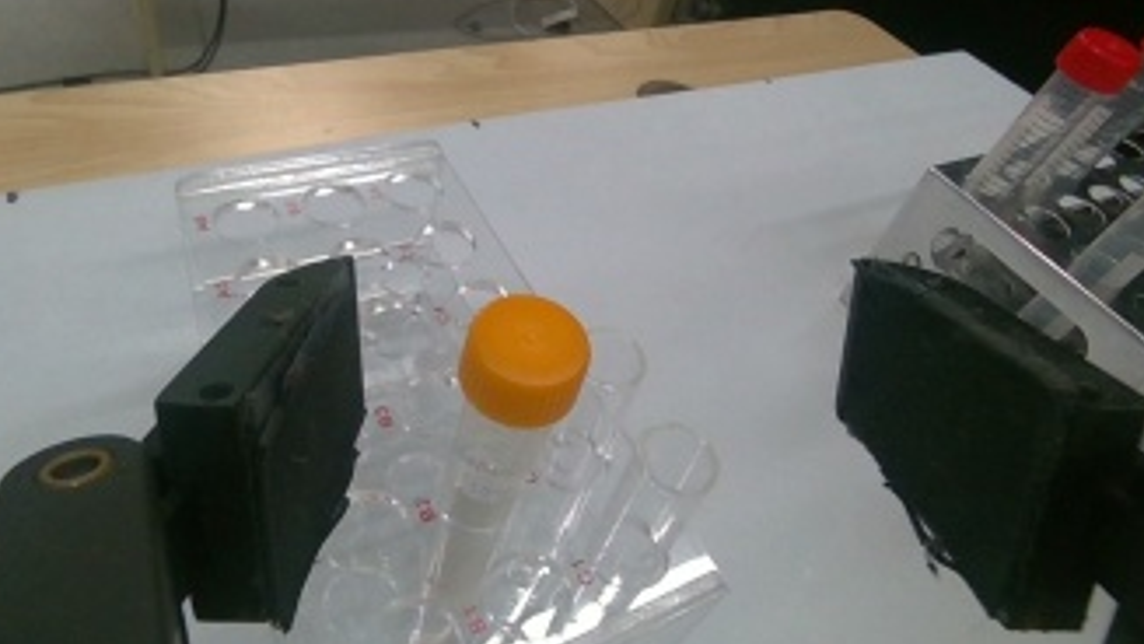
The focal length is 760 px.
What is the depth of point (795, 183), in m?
0.392
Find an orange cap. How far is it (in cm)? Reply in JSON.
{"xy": [526, 351], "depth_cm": 12.3}
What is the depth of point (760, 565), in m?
0.239
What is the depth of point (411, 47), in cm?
178.3
